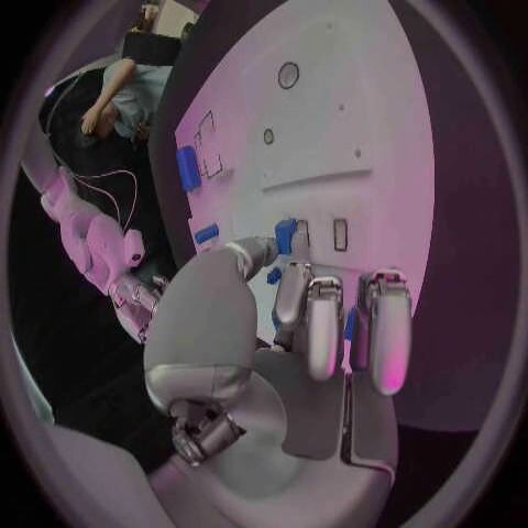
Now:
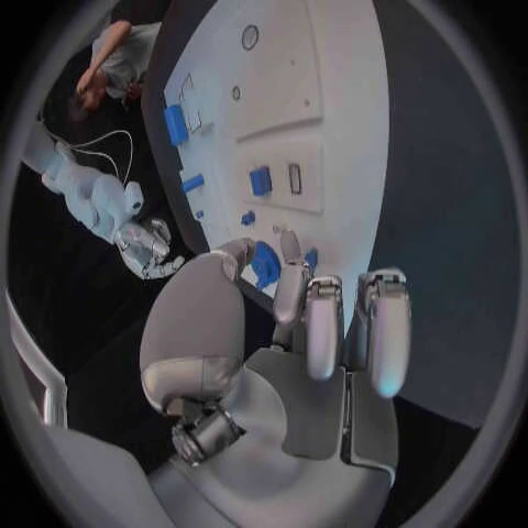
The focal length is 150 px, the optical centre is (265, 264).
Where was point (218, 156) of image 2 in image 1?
[239, 207]
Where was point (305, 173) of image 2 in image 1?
[352, 229]
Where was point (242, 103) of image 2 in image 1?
[275, 149]
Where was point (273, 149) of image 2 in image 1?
[313, 201]
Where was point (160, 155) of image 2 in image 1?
[166, 201]
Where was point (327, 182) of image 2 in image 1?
[374, 237]
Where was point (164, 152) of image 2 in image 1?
[171, 198]
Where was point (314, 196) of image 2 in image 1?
[360, 254]
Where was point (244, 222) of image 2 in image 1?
[270, 281]
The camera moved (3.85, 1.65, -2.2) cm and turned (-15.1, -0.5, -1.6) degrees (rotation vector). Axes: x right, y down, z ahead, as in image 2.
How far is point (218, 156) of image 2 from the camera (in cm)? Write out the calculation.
In image 1: (239, 207)
Lens distortion: too large to triangulate
Depth ≈ 19.4 cm
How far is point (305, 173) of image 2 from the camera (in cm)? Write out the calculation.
In image 1: (352, 229)
Lens distortion: too large to triangulate
Depth ≈ 12.4 cm
